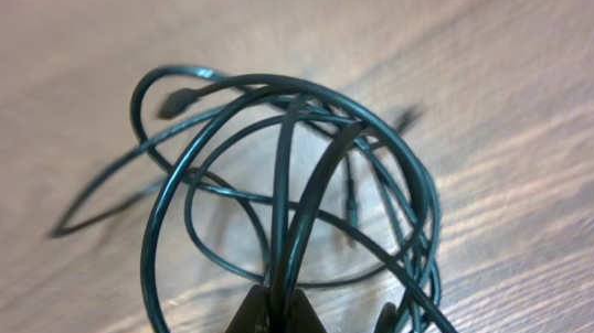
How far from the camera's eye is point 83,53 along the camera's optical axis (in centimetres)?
30.2

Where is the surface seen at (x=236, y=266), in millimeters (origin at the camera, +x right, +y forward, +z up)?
(-43, 254, -72)

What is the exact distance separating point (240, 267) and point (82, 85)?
20.2 cm

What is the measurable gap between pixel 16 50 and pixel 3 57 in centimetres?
1.2

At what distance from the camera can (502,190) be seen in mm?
267

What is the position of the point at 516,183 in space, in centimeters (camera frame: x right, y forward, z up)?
(16.1, 26.8, -1.3)

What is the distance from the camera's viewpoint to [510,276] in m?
0.25

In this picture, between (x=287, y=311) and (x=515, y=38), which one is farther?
(x=515, y=38)

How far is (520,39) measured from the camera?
0.986 ft

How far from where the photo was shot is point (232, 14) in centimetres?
31.0

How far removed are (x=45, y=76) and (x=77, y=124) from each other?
0.06 metres

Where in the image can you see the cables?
(293, 178)

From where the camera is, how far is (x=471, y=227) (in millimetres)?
260

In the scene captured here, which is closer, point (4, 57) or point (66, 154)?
point (66, 154)

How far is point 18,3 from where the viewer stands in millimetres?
317

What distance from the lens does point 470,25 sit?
0.999ft

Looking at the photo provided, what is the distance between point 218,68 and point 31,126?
160mm

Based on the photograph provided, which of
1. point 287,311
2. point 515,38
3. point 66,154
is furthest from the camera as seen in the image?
point 515,38
